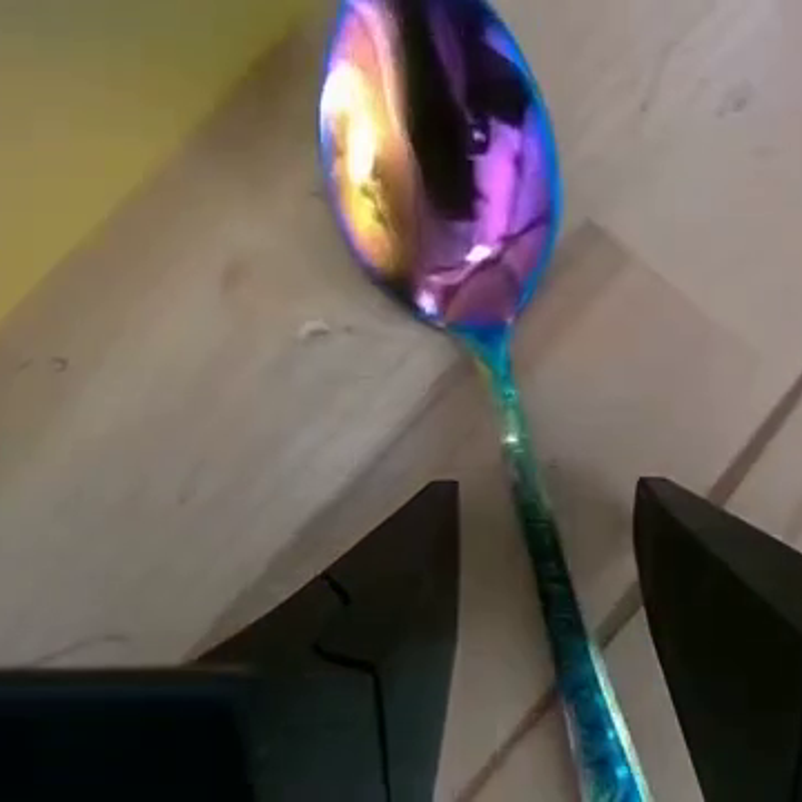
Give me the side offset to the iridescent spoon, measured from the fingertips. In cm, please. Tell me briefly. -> 1.9 cm to the left, roughly.
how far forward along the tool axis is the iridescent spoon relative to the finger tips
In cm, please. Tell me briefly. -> 1.3 cm forward.
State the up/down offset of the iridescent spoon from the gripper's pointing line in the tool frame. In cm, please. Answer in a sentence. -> Offset is 5.6 cm up.
